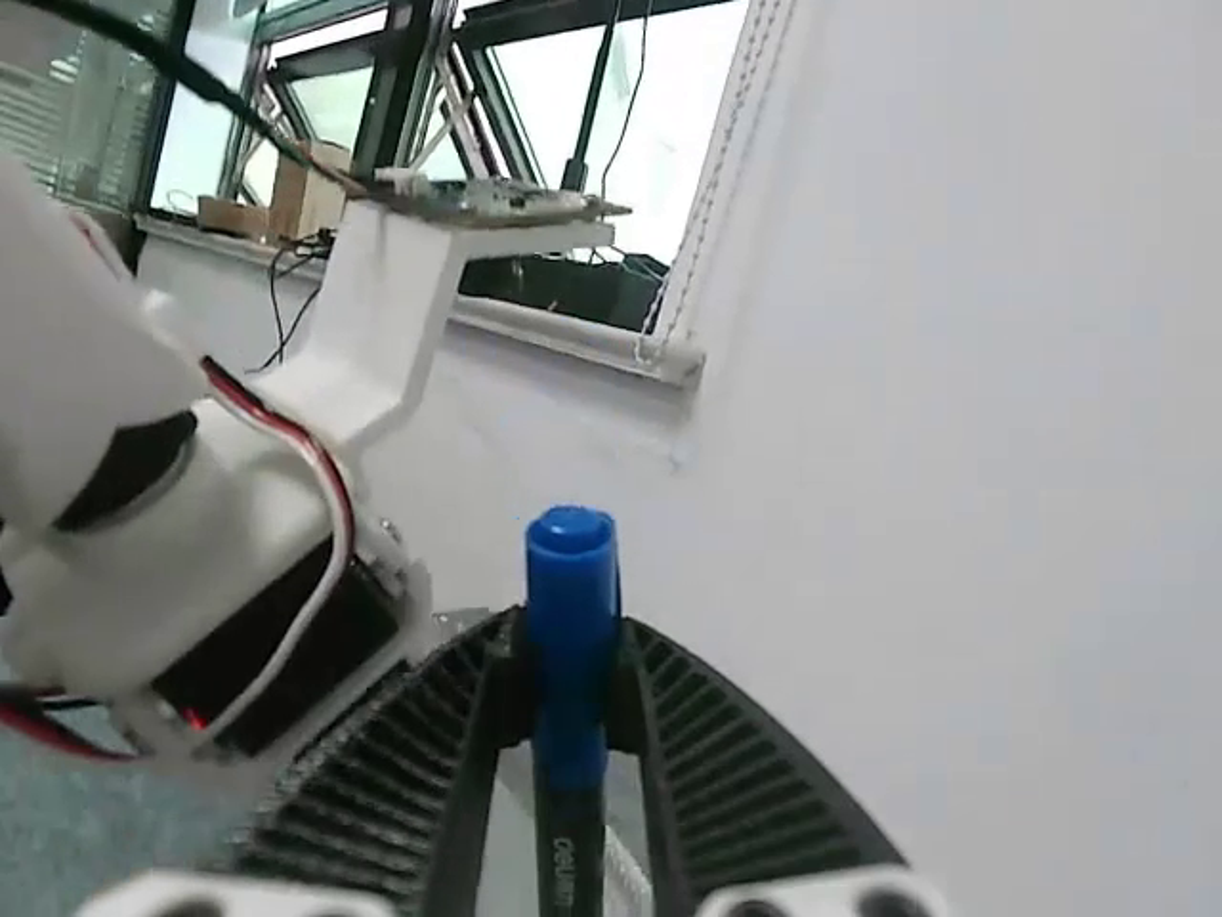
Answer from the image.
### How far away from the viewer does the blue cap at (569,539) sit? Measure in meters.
0.118 meters.

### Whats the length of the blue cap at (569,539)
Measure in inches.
1.7 inches.

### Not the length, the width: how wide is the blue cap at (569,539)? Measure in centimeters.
1.2 centimeters.

